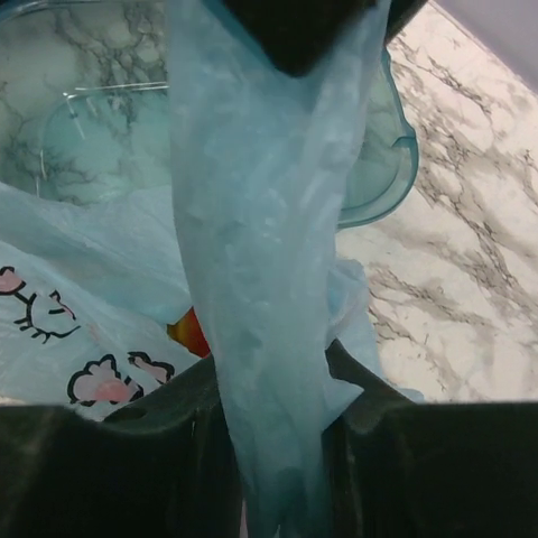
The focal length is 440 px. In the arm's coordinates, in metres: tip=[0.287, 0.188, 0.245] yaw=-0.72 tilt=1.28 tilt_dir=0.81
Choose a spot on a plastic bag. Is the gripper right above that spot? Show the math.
Plastic bag: at (266, 142)
Going straight down, the gripper lands at: (282, 329)
Offset right in the image ≈ -0.012 m
Offset up in the image ≈ 0.006 m
Image right, in the arm's axes = (cos(yaw), sin(yaw)) = (cos(-0.72), sin(-0.72)) = (0.752, -0.659)
Image up, in the arm's axes = (-sin(yaw), cos(yaw)) = (0.659, 0.752)
Move = offset right × image right + offset up × image up = -0.012 × (0.752, -0.659) + 0.006 × (0.659, 0.752) = (-0.005, 0.012) m
Goal = tip + move = (0.287, 0.188) + (-0.005, 0.012) = (0.282, 0.200) m
Length of the move = √((-0.005)² + 0.012²) = 0.013 m
Lined up (within 0.02 m)? 0.013 < 0.02, so yes
